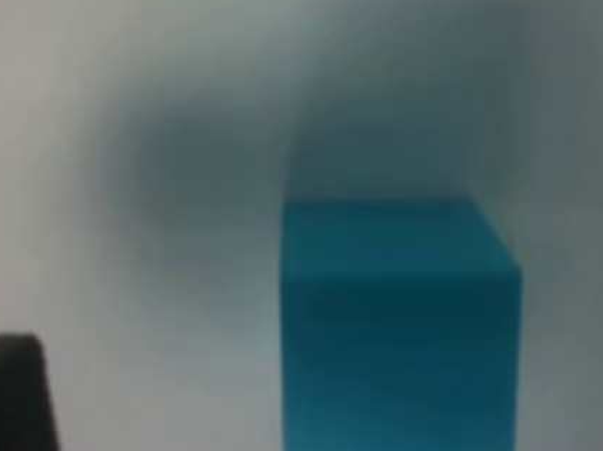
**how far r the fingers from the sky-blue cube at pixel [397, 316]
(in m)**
about 0.020 metres

